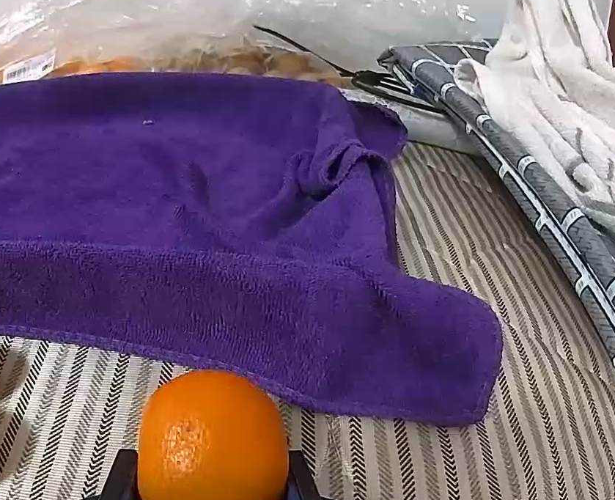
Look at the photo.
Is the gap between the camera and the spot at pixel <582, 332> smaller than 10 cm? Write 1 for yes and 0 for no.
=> 0
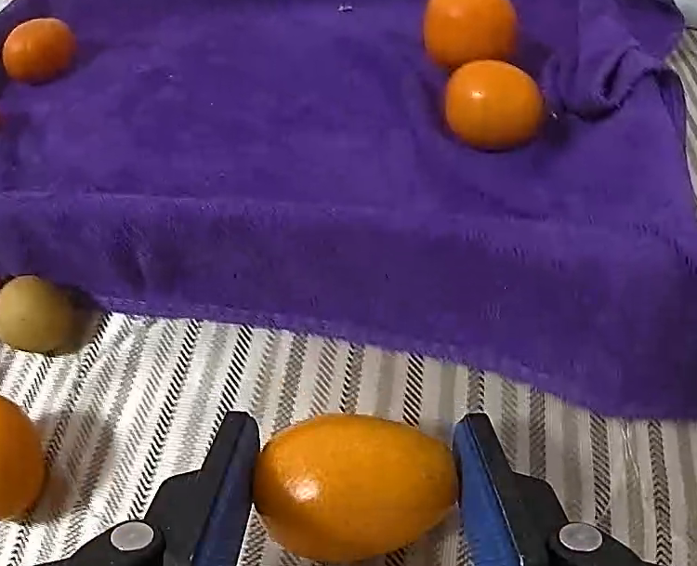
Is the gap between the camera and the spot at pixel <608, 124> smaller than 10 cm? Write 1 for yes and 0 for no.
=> 0
